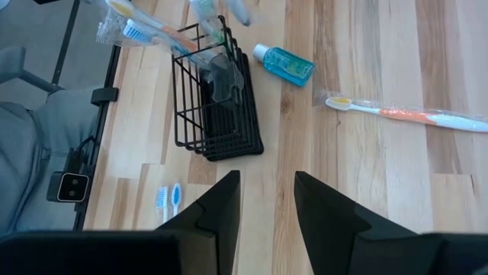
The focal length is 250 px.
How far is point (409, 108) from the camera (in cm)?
29.5
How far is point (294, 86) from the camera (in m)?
0.35
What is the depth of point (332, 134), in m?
0.32
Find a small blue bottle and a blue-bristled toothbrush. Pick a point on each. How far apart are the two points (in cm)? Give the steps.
Small blue bottle: at (288, 66), depth ≈ 34.2 cm
Blue-bristled toothbrush: at (162, 198), depth ≈ 36.0 cm
Offset in the image plane ≈ 26.2 cm
Depth offset = 36.0 − 34.2 = 1.8 cm
Total distance = √(offset in the image plane² + depth offset²) = √(26.2² + 1.8²) = 26.3 cm
